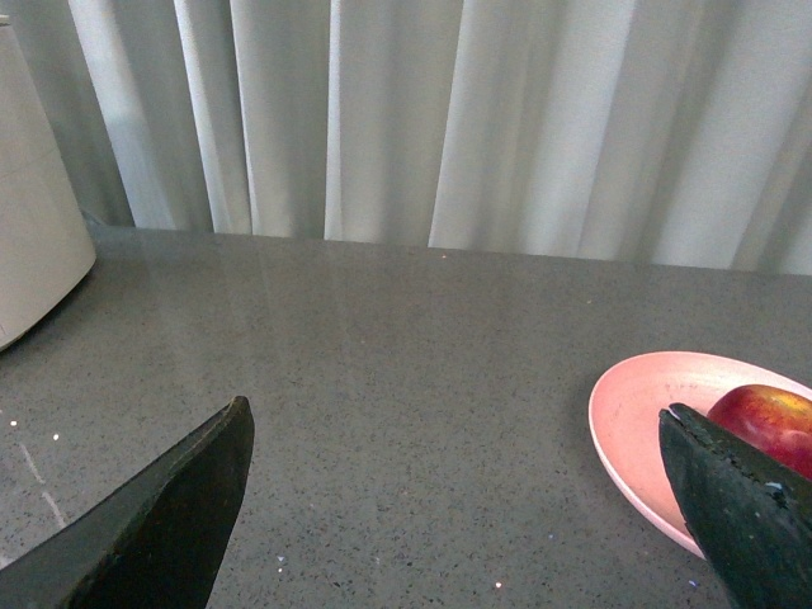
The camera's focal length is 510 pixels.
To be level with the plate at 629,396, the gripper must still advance 277 millimeters.
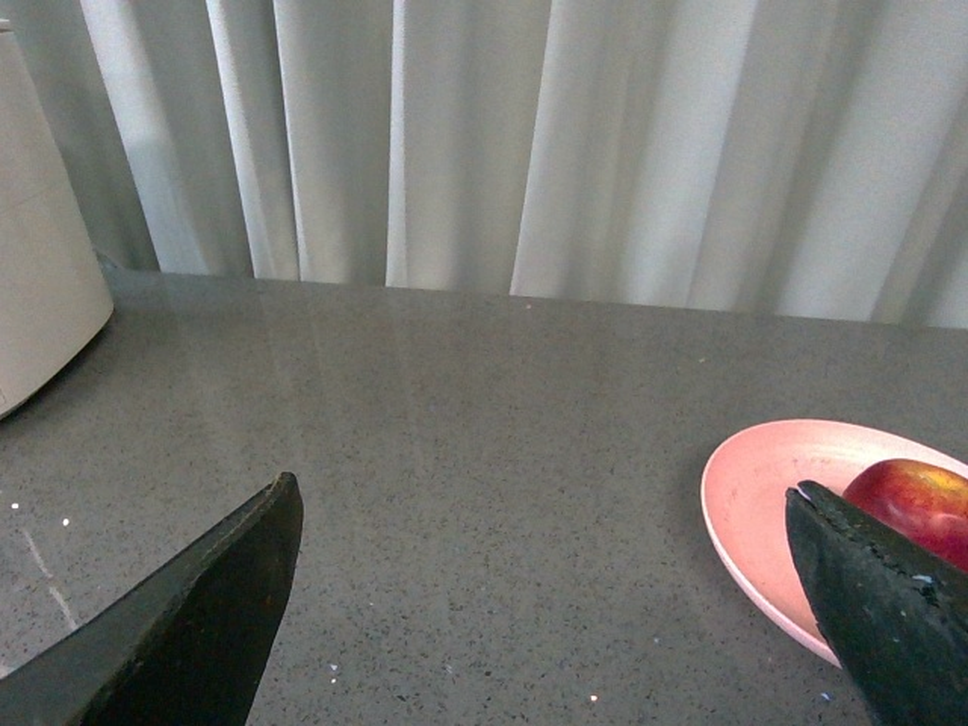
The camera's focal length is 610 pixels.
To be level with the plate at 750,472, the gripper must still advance 277 millimeters.
